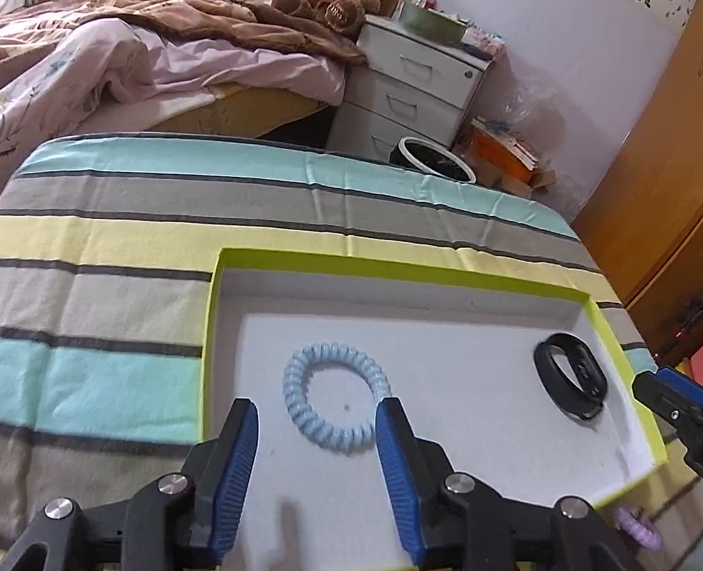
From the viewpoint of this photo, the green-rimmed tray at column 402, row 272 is 0.224 meters away.
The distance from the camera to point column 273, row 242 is 0.251 meters.
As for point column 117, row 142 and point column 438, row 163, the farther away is point column 438, row 163.
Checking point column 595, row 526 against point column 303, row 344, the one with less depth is point column 595, row 526.
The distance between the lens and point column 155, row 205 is 0.240 meters.
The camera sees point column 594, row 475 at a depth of 0.195 meters.
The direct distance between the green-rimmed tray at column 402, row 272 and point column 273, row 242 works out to 0.087 meters.
